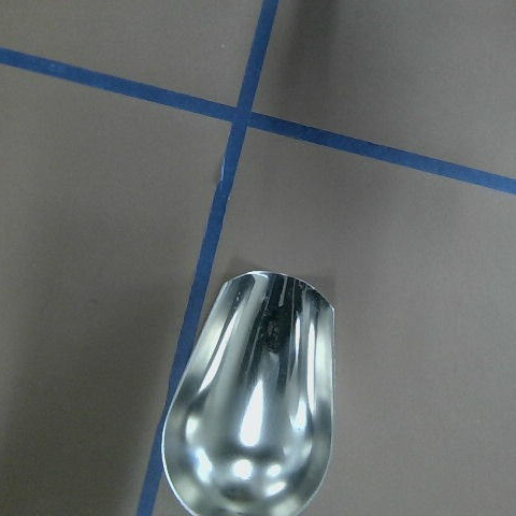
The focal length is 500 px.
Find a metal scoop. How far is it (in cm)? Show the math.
Position in the image: (247, 432)
Edge pixels: (176, 393), (333, 394)
Size in pixels = sqrt((333 - 176)^2 + (394 - 393)^2) = 157 px
Physical size: about 9.6 cm
Distance = focal length * physical size / size in pixels = 500 * 9.6 / 157 = 30.6 cm
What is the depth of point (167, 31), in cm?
31.9
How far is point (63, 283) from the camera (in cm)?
31.5
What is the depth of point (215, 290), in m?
0.322
